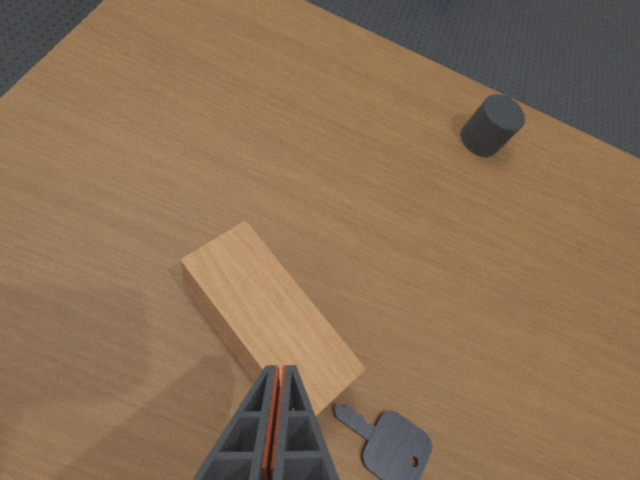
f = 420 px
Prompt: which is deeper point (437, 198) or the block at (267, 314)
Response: That's point (437, 198).

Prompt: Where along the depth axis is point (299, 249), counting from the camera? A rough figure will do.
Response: The depth is 205 millimeters.

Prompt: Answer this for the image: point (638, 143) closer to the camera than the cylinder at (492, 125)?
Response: No

